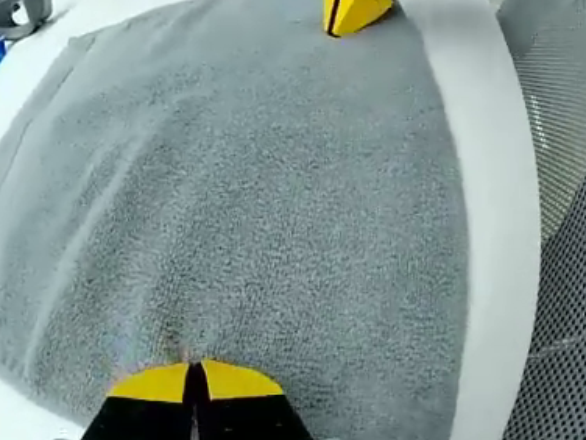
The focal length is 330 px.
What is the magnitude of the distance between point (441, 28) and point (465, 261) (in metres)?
0.19

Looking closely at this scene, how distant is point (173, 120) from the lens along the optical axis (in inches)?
7.08

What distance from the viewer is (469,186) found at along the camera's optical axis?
0.478 feet

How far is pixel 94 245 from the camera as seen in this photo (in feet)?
0.47

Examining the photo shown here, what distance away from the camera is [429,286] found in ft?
0.40

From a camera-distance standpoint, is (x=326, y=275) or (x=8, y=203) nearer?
(x=326, y=275)

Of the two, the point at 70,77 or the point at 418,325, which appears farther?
the point at 70,77

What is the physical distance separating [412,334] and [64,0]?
0.78m

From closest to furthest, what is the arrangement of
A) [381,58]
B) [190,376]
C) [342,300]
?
1. [190,376]
2. [342,300]
3. [381,58]

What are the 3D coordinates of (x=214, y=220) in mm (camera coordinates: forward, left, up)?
(141, 34, 0)

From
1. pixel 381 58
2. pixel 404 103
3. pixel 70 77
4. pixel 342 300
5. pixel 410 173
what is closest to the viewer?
pixel 342 300

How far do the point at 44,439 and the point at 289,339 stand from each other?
13.1 cm

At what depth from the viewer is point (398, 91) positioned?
6.64 inches

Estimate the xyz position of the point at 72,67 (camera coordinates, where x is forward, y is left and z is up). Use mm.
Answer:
(253, 214, 158)

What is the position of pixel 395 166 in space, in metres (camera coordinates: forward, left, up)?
(0.146, -0.048, 0.024)

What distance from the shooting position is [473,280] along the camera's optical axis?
12.5 cm

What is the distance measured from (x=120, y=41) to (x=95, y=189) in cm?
19.0

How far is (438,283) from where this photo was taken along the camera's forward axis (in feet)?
0.40

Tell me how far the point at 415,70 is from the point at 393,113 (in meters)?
0.05

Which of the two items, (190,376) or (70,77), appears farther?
(70,77)

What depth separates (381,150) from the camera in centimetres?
15.1

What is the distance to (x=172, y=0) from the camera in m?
0.29

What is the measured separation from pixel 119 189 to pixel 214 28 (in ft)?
0.53
